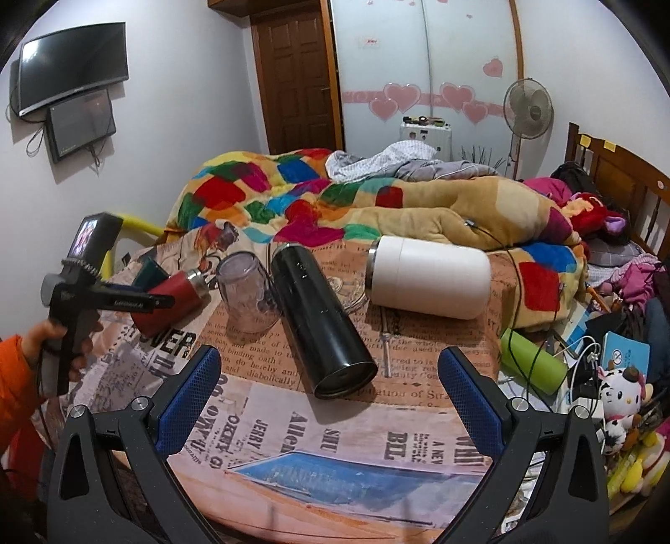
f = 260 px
Input: Which of these two is further from the camera: the spot at pixel column 239, row 207, the spot at pixel column 148, row 259?
Output: spot at pixel column 239, row 207
Input: Based on this photo, what's the distance between the spot at pixel column 262, row 167 and the spot at pixel column 484, row 159? (in inches)
Output: 70.0
Input: Next: the spot at pixel column 262, row 167 or the spot at pixel column 208, row 127, which is closer to the camera?
Output: spot at pixel column 262, row 167
Input: How far is it from the spot at pixel column 239, row 207 over to the spot at pixel column 148, row 259? (in inches)
Output: 16.8
Input: How far back from the lens is the spot at pixel column 443, row 117? (in inches)
Output: 61.9
Input: In this picture, how far from the camera is the spot at pixel column 484, row 159? (in inches)
Output: 65.2
